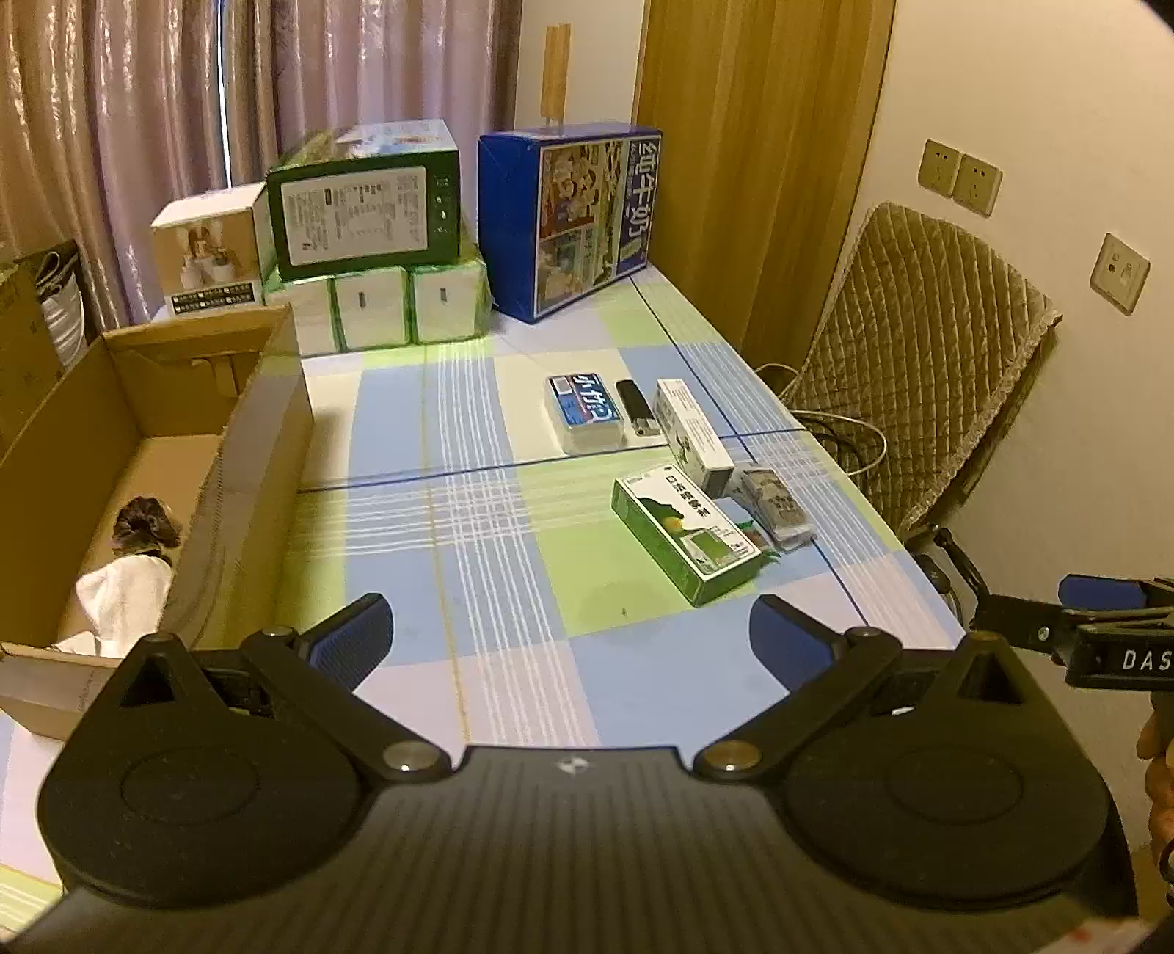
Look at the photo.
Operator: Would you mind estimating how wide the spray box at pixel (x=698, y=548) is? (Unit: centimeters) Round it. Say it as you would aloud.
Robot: Six centimetres.
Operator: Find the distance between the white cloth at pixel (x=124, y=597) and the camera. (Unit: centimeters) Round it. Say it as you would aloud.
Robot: Twenty-seven centimetres.
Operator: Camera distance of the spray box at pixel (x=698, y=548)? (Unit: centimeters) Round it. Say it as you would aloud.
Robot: Thirty-eight centimetres.
